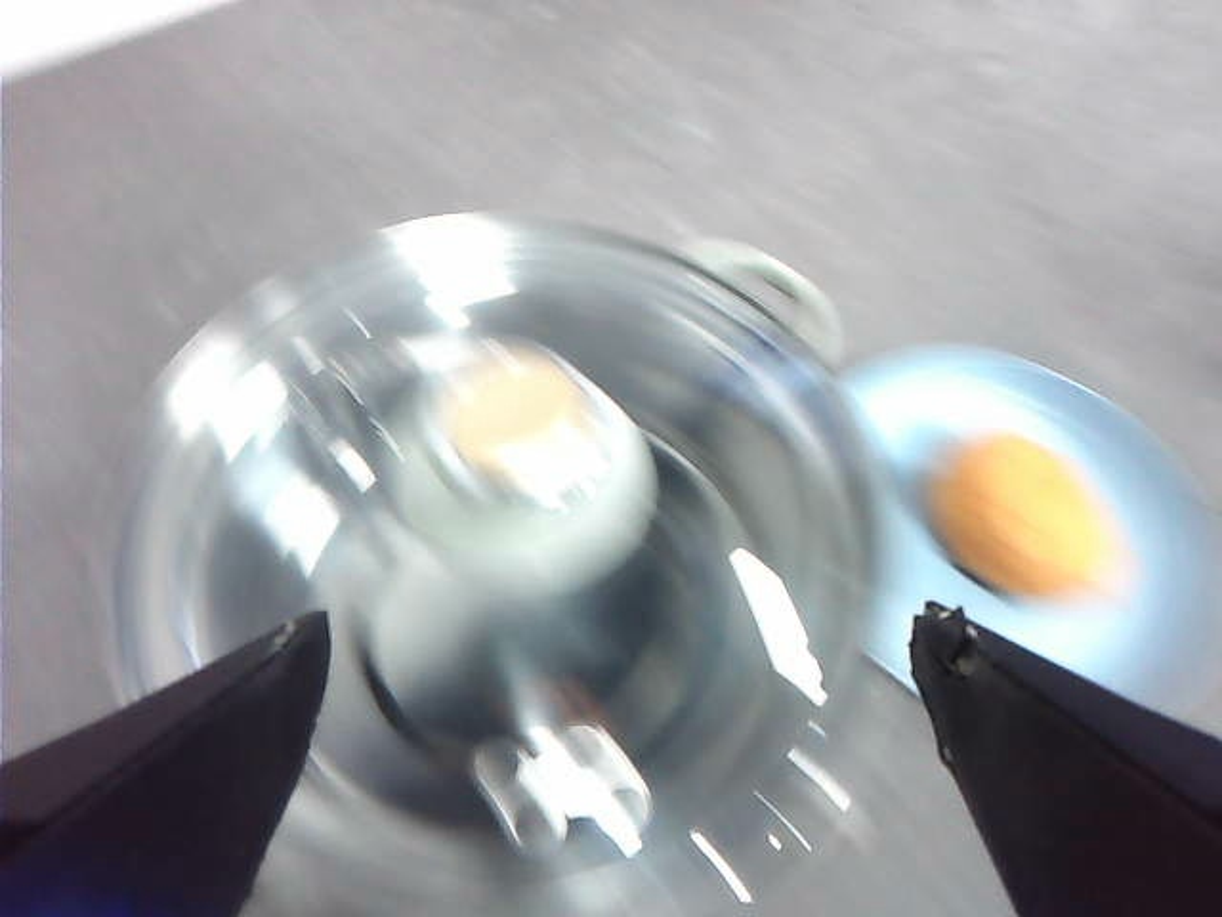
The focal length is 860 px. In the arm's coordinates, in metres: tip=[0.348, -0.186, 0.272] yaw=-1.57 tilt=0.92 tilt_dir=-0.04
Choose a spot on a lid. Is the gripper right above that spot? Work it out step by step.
Lid: at (506, 554)
Spot straight below the gripper: (597, 869)
Offset right in the image ≈ -0.029 m
Offset up in the image ≈ 0.059 m
Image right, in the arm's axes = (cos(yaw), sin(yaw)) = (cos(-1.57), sin(-1.57)) = (0.001, -1.000)
Image up, in the arm's axes = (-sin(yaw), cos(yaw)) = (1.000, 0.001)
Move = offset right × image right + offset up × image up = -0.029 × (0.001, -1.000) + 0.059 × (1.000, 0.001) = (0.059, 0.029) m
Target = tip + move = (0.348, -0.186) + (0.059, 0.029) = (0.407, -0.157) m
Distance to move = √(0.059² + 0.029²) = 0.066 m
Lined up (within 0.02 m)? 0.066 ≥ 0.02, so no
